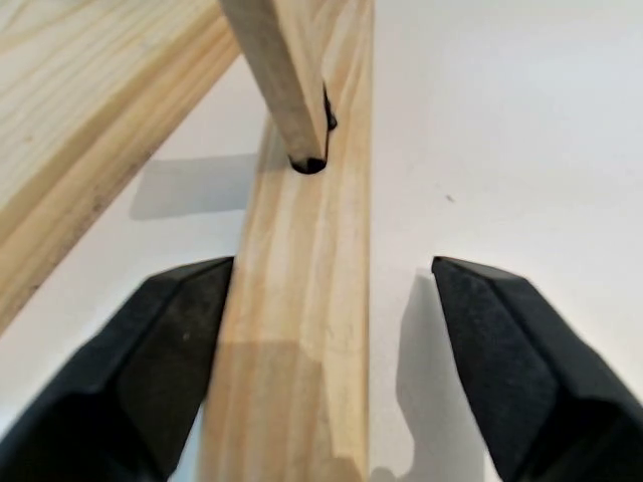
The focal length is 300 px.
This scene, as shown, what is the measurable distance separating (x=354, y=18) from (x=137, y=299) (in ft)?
0.456

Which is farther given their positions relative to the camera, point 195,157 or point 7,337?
point 195,157

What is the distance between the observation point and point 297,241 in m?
0.085

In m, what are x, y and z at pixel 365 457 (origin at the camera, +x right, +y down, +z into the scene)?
(0.008, 0.042, 0.064)

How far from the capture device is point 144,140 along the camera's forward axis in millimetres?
128

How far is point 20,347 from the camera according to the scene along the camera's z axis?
0.308ft

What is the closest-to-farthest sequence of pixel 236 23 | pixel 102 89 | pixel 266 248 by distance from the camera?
pixel 236 23, pixel 266 248, pixel 102 89

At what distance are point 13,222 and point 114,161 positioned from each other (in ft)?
0.129

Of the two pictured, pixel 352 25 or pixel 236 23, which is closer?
pixel 236 23

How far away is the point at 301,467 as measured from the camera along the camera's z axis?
61 millimetres

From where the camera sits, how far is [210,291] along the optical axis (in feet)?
0.262

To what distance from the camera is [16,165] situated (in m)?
0.099

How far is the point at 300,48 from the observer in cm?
6.5

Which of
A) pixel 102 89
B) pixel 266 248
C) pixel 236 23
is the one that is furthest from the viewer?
pixel 102 89

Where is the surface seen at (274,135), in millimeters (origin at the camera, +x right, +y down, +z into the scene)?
(-16, -39, 98)

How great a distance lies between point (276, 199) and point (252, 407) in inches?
2.18

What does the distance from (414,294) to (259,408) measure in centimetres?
5.6

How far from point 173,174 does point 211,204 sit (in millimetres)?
25

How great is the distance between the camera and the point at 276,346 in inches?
2.90

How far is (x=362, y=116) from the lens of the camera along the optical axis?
0.102 meters

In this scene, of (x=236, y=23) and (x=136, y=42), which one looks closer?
(x=236, y=23)

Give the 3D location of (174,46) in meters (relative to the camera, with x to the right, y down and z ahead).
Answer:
(-0.064, -0.088, 0.129)

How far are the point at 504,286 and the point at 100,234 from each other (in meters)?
0.132
